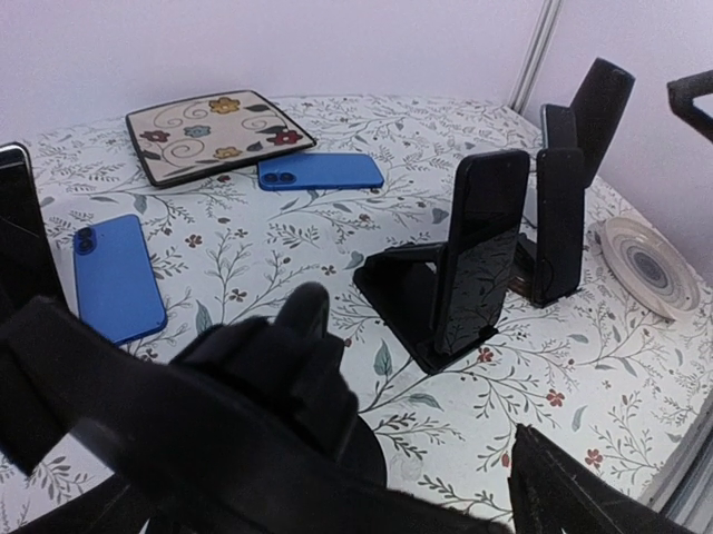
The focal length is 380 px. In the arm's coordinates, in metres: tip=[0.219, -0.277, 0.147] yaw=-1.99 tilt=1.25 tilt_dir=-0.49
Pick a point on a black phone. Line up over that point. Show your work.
Black phone: at (560, 166)
Where the gripper would land: (307, 514)
Error right in the picture: about 0.195 m
Error up in the picture: about 0.247 m
Picture right, in the arm's axes = (cos(yaw), sin(yaw)) = (cos(-1.99), sin(-1.99)) = (-0.407, -0.913)
Picture up, in the arm's axes = (-sin(yaw), cos(yaw)) = (0.913, -0.407)
Move = error right * picture right + error up * picture up = 0.195 * (-0.407, -0.913) + 0.247 * (0.913, -0.407) = (0.146, -0.279) m
New position = tip + move = (0.219, -0.277) + (0.146, -0.279) = (0.365, -0.556) m
Length of the move = sqrt(0.146^2 + (-0.279)^2) = 0.315 m
Lined up already (within 0.02 m)? 0.315 >= 0.02, so no
